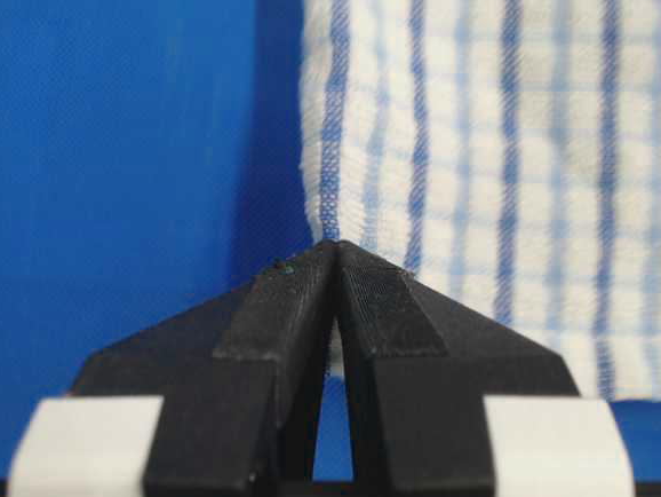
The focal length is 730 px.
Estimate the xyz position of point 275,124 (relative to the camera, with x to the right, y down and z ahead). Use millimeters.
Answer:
(-16, -36, 213)

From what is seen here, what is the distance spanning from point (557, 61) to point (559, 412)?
14.6cm

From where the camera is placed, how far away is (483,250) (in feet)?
0.66

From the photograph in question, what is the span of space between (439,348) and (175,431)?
0.115ft

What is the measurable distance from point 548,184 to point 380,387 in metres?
0.13

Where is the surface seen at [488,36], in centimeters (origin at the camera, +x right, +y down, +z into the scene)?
(4.5, -6.1, 20.7)

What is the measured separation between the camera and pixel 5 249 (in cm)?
21.3

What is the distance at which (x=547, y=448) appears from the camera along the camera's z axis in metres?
0.08

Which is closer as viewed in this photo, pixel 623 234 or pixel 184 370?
pixel 184 370

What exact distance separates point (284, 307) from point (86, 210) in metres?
0.12

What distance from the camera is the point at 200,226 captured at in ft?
0.69

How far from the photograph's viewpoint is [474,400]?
0.291 feet

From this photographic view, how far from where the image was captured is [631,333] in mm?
202

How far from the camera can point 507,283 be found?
20.1 cm

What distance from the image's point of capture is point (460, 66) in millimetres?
206

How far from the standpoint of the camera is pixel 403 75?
0.652 ft

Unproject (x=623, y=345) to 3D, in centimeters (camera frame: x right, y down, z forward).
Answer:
(8.1, 2.7, 20.1)

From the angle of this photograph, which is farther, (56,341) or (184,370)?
(56,341)

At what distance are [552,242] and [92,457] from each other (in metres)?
0.16

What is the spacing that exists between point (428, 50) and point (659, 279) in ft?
0.30

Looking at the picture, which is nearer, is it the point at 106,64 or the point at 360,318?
the point at 360,318
